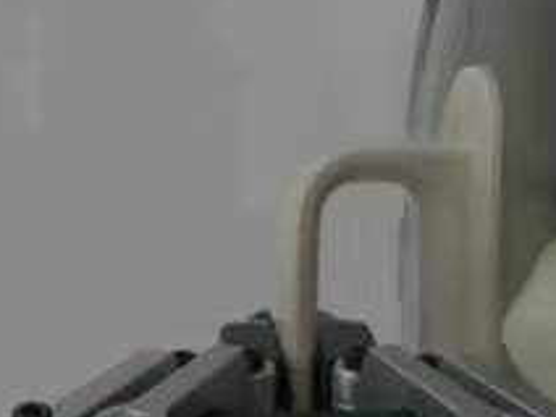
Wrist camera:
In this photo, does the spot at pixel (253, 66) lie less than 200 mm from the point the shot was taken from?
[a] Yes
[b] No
b
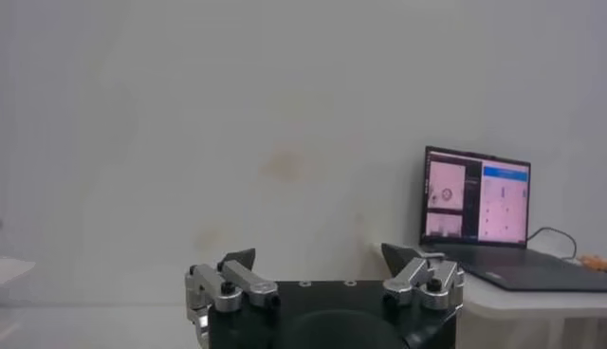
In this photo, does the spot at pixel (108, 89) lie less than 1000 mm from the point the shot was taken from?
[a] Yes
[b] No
a
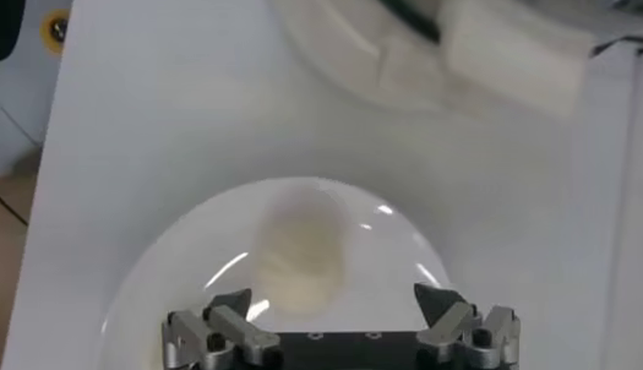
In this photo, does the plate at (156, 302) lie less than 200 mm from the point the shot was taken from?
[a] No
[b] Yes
a
